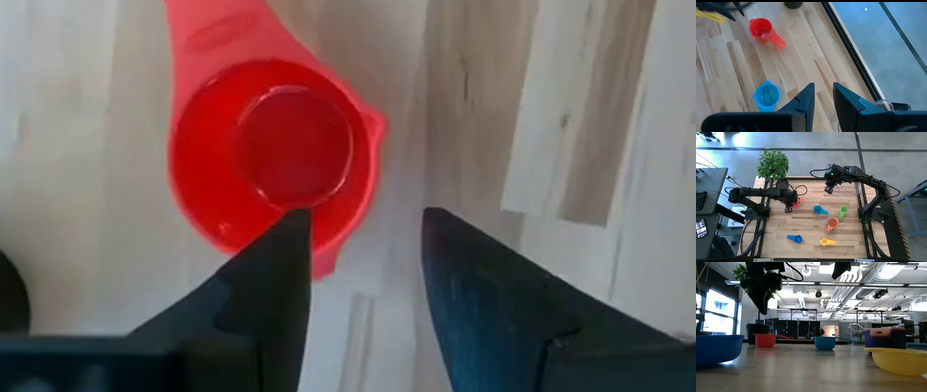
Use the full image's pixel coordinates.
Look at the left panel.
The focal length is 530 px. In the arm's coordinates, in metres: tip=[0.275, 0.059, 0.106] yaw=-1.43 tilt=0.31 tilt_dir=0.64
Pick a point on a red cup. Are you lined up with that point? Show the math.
Red cup: pixel (270, 154)
Where the gripper would land: (391, 164)
Offset right in the picture ≈ -0.052 m
Offset up in the picture ≈ 0.004 m
Picture right, in the arm's axes = (cos(yaw), sin(yaw)) = (cos(-1.43), sin(-1.43)) = (0.140, -0.990)
Picture up, in the arm's axes = (-sin(yaw), cos(yaw)) = (0.990, 0.140)
Move = offset right × picture right + offset up × picture up = -0.052 × (0.140, -0.990) + 0.004 × (0.990, 0.140) = (-0.003, 0.052) m
New position = tip + move = (0.275, 0.059) + (-0.003, 0.052) = (0.272, 0.111) m
Distance to move = √((-0.003)² + 0.052²) = 0.052 m
Lined up (within 0.02 m)? 0.052 ≥ 0.02, so no
